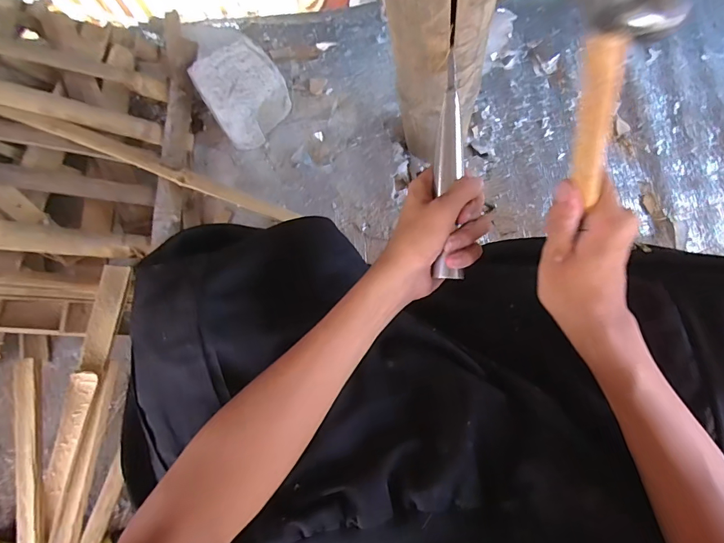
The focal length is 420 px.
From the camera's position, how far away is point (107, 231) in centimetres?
61.7

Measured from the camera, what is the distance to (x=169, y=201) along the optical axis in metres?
0.608

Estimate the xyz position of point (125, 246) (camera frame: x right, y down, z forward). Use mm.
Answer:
(-308, -33, 586)

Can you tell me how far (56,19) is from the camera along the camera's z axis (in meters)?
0.663

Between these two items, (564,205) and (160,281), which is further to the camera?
(160,281)

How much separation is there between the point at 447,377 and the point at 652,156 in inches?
20.60

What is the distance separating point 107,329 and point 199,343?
0.241 metres

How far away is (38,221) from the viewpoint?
0.561 m

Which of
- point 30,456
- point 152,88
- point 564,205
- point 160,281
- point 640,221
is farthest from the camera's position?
point 152,88

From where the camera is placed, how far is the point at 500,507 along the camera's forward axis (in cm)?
38.3

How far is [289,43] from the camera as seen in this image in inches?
30.08

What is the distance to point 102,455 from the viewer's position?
533mm

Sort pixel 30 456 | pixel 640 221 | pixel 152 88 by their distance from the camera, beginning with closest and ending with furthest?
pixel 30 456 < pixel 640 221 < pixel 152 88

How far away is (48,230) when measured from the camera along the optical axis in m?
0.563

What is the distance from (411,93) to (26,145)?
1.695 feet

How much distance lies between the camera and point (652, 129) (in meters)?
0.634

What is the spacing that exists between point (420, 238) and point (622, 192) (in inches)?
17.38

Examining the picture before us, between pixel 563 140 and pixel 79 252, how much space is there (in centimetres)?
71.1

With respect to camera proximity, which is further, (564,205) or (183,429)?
(183,429)

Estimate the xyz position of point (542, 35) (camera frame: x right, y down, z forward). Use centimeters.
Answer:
(31.5, -41.0, 69.8)

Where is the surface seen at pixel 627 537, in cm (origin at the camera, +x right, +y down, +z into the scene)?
(23.9, 23.8, 35.3)

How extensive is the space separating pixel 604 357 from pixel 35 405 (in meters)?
0.611
